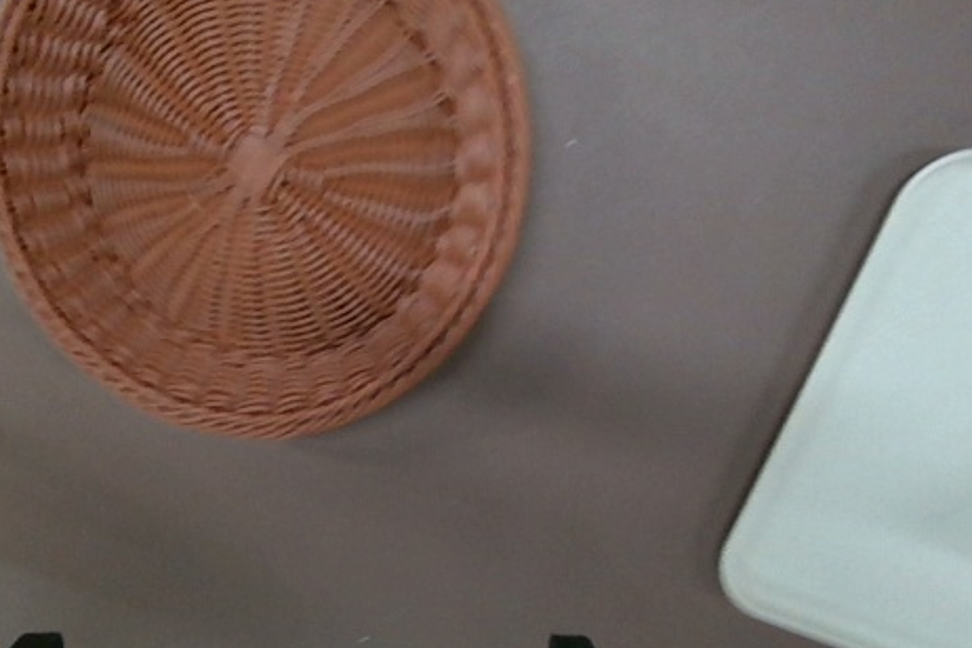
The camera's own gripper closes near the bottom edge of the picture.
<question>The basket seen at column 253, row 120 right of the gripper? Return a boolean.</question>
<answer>false</answer>
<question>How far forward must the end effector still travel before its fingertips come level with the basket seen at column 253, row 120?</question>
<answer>31.3 cm</answer>
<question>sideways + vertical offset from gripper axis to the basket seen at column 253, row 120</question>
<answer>5.2 cm left; 14.7 cm up</answer>
